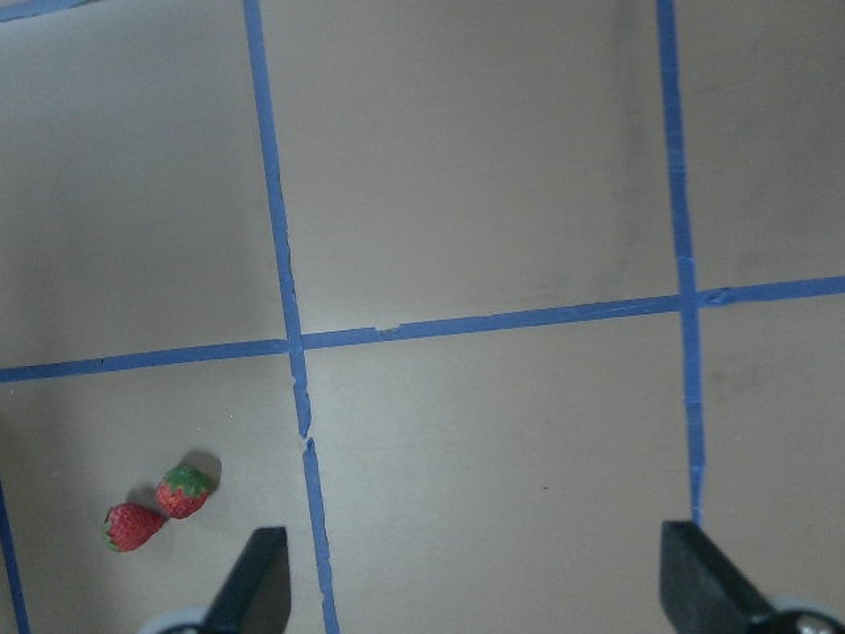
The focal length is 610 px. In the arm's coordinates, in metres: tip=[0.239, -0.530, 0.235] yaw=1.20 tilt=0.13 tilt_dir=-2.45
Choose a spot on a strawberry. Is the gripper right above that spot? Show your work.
Strawberry: pixel (130, 525)
Spot straight below the gripper: (489, 395)
Error right in the picture ≈ -0.236 m
Error up in the picture ≈ -0.082 m
Picture right, in the arm's axes = (cos(yaw), sin(yaw)) = (cos(1.20), sin(1.20)) = (0.362, 0.932)
Picture up, in the arm's axes = (-sin(yaw), cos(yaw)) = (-0.932, 0.362)
Move = error right × picture right + error up × picture up = -0.236 × (0.362, 0.932) + (-0.082) × (-0.932, 0.362) = (-0.009, -0.250) m
Target = tip + move = (0.239, -0.530) + (-0.009, -0.250) = (0.230, -0.780) m
Length of the move = √((-0.009)² + (-0.250)²) = 0.250 m
Lined up (within 0.02 m)? 0.250 ≥ 0.02, so no
